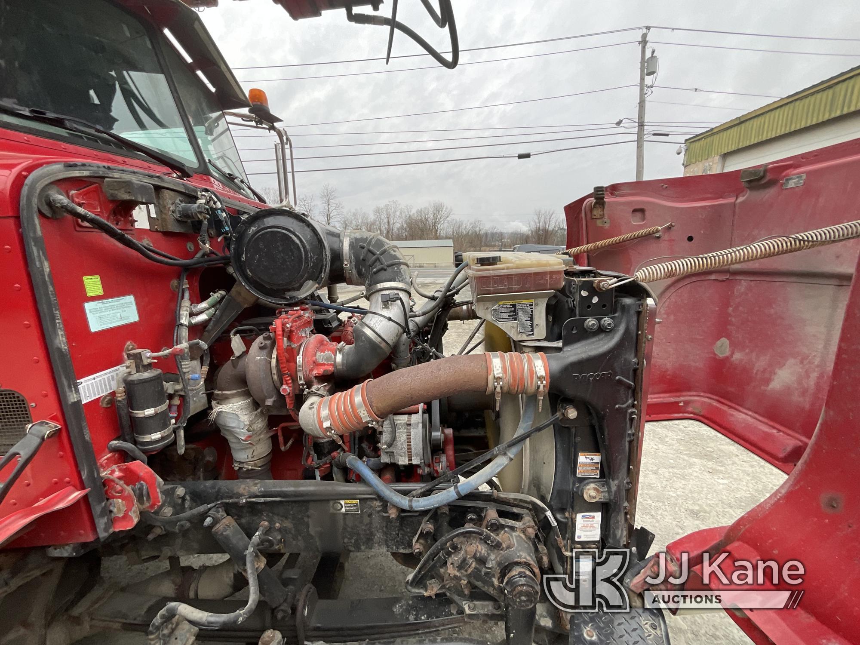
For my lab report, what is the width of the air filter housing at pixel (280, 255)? My estimate is 11.1 inches.
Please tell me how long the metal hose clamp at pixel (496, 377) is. It measures roughly 5.0 inches.
